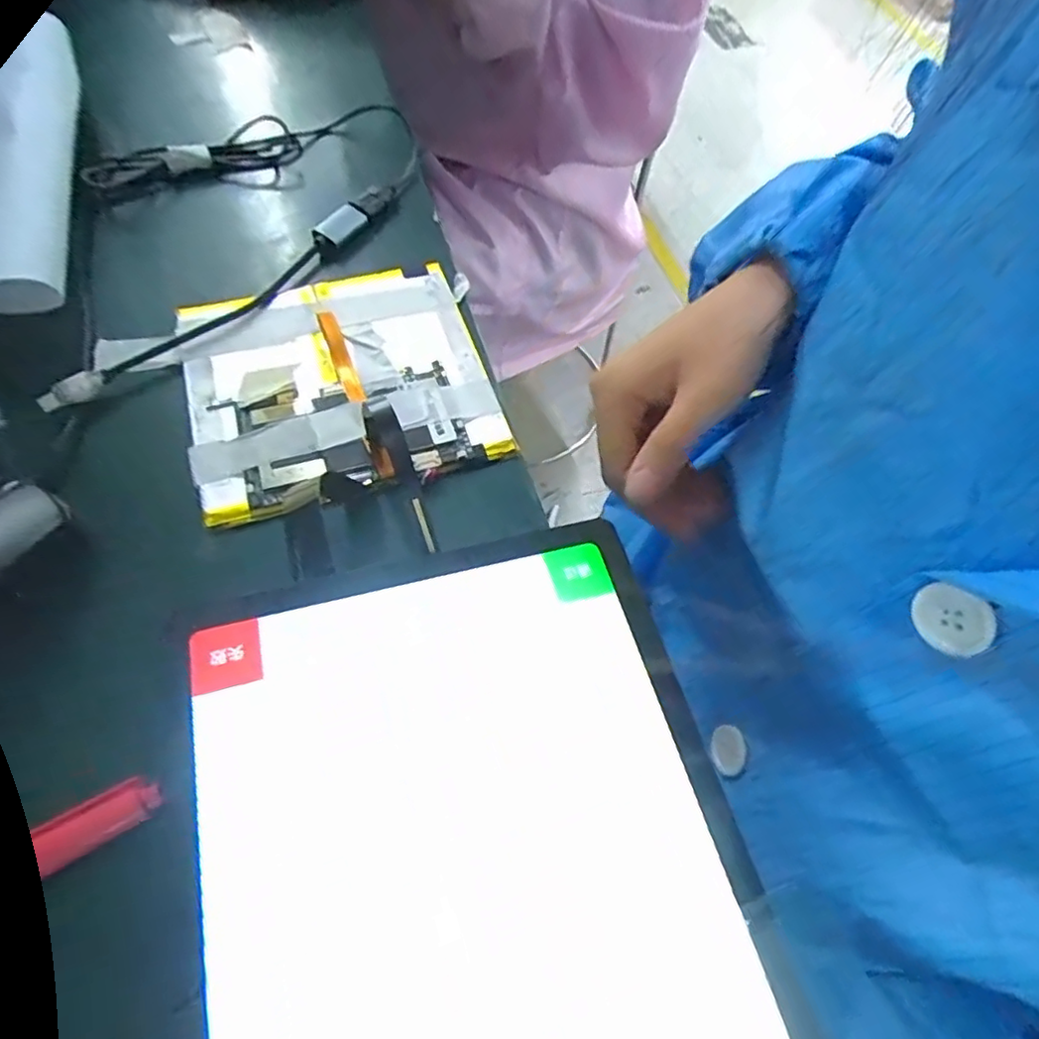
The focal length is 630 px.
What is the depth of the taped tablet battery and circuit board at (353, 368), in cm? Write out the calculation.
Endpoints: (189, 461), (491, 385)
Actual span ≈ 14.1 cm
Span in the image = sqrt((491 - 189)^2 + (461 - 385)^2) = 311 px
Depth = focal length * actual span / span in the image = 630 * 14.1 / 311 = 28.6 cm
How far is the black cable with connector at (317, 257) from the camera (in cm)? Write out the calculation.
Endpoints: (43, 411), (402, 188)
Actual span ≈ 20.4 cm
Span in the image = sqrt((402 - 43)^2 + (411 - 188)^2) = 423 px
Depth = focal length * actual span / span in the image = 630 * 20.4 / 423 = 30.4 cm
